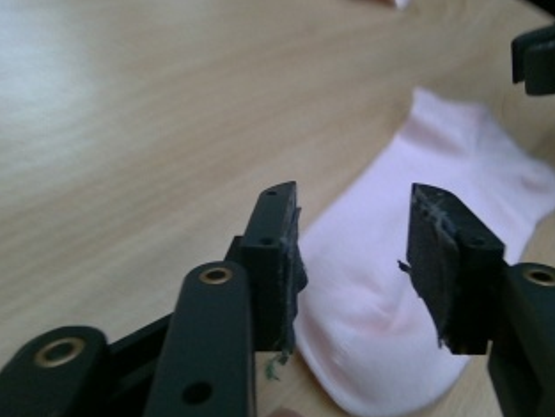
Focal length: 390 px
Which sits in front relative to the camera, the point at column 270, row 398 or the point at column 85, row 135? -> The point at column 270, row 398.
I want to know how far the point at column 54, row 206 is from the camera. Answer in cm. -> 12.7 centimetres.
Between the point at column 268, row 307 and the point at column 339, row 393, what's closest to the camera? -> The point at column 268, row 307.
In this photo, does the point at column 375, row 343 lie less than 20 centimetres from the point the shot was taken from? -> Yep.
